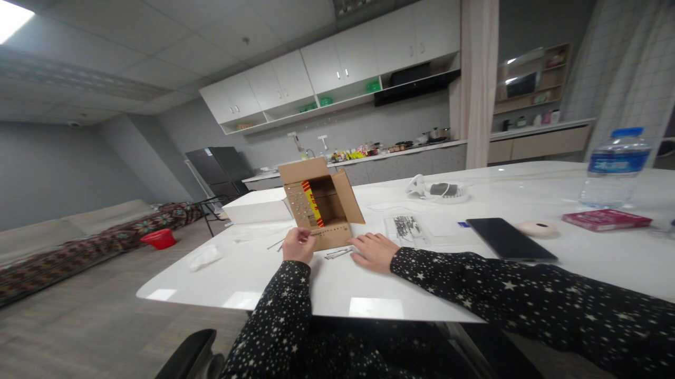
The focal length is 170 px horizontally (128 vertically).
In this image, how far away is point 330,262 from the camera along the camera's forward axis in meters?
0.406

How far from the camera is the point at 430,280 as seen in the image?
10.72 inches

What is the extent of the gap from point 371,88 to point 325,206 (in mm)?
2423

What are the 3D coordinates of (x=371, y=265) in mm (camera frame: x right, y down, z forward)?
(69, 200, 339)

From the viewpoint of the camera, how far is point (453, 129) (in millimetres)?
2279

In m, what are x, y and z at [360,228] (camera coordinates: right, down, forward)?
(0.074, 0.154, 0.527)

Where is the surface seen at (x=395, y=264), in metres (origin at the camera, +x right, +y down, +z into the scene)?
(0.111, 0.184, 0.316)

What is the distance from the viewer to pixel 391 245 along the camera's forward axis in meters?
0.363

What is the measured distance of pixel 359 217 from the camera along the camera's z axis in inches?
17.02

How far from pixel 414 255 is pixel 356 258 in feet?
0.427

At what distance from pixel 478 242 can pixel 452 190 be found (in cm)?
26.6

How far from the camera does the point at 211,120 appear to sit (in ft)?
8.599

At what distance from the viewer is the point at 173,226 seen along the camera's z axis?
386.4 cm

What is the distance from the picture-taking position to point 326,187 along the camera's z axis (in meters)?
0.630

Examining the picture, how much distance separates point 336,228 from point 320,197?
21.7 centimetres

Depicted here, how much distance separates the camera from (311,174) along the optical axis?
1.633 ft

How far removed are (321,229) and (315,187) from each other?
25.8cm

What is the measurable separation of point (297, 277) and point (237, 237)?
0.488 m
